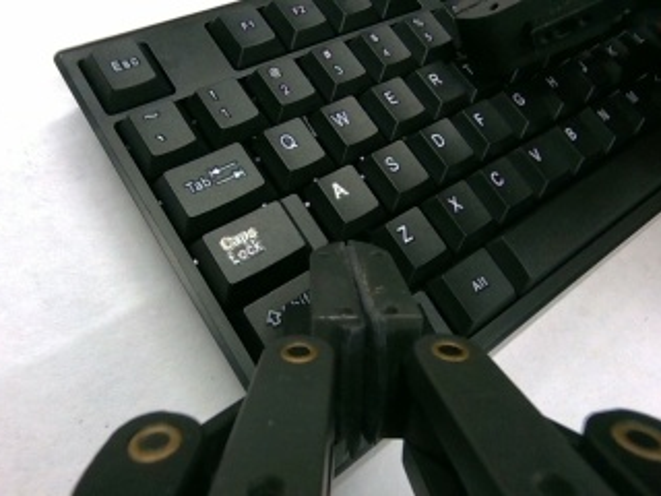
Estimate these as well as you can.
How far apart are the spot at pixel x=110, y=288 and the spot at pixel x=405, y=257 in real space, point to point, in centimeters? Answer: 7.7
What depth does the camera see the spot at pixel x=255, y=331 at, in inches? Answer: 3.9
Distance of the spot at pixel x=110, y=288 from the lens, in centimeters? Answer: 11.4
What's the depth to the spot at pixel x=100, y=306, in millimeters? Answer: 111
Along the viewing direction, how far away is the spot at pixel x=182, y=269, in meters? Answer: 0.103
